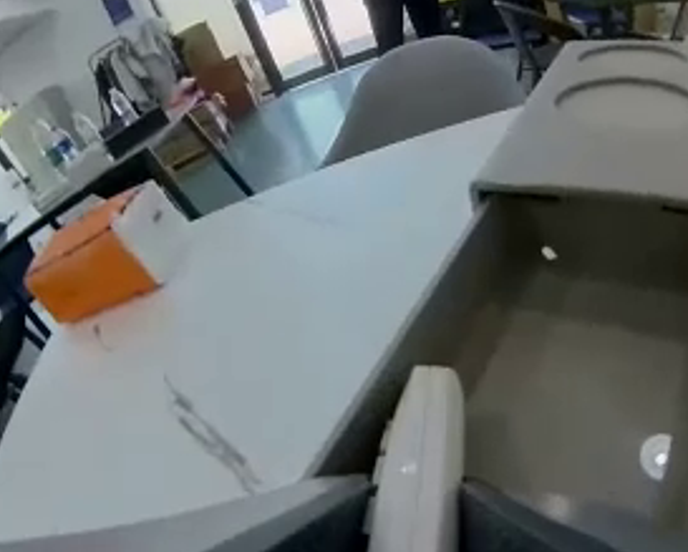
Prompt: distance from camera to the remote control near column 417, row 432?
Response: About 4.0 in.

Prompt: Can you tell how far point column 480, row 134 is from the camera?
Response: Close to 13.4 in.

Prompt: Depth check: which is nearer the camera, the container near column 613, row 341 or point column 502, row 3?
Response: The container near column 613, row 341.

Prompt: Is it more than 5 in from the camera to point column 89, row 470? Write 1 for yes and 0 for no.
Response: 1

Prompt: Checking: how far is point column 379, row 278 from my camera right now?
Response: About 9.3 in from the camera.

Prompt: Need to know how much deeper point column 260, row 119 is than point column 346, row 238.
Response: Looks like 141.8 in.

